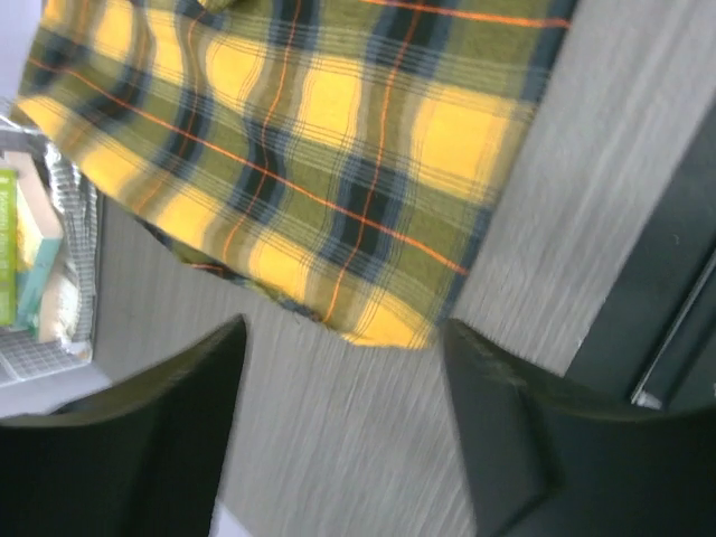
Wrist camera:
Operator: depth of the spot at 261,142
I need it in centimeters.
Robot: I'd estimate 34.5 centimeters.
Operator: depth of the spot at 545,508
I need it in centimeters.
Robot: I'd estimate 7.5 centimeters.
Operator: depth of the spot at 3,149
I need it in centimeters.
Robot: I'd estimate 50.5 centimeters.
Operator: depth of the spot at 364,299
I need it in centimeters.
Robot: I'd estimate 30.7 centimeters.
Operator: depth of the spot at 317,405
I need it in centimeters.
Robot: I'd estimate 34.7 centimeters.
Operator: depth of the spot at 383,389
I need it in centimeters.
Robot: I'd estimate 30.9 centimeters.
